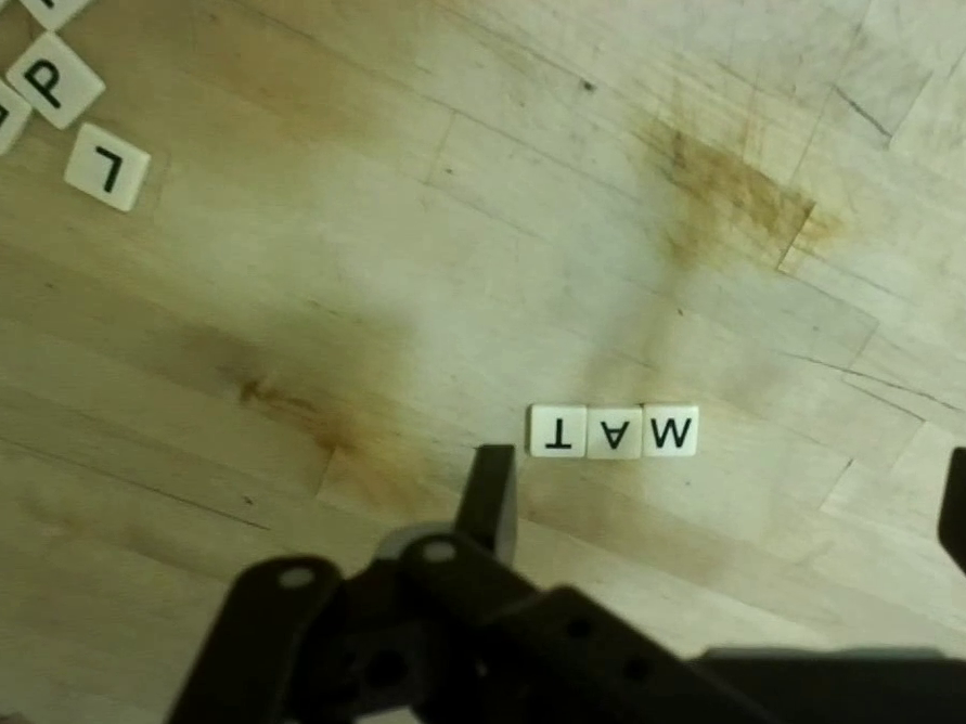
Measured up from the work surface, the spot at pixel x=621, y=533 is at 0.0 cm.
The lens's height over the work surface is 24.5 cm.
